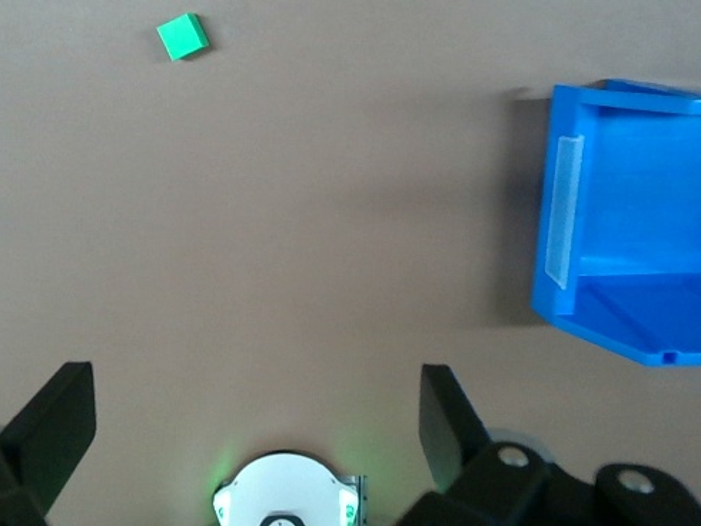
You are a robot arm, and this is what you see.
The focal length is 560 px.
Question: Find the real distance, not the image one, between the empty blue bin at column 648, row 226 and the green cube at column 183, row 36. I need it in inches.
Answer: 21

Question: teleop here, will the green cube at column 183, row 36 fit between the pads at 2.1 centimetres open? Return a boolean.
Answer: false

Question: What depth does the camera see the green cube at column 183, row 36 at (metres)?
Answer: 0.53

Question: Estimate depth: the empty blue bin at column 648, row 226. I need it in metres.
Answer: 0.60

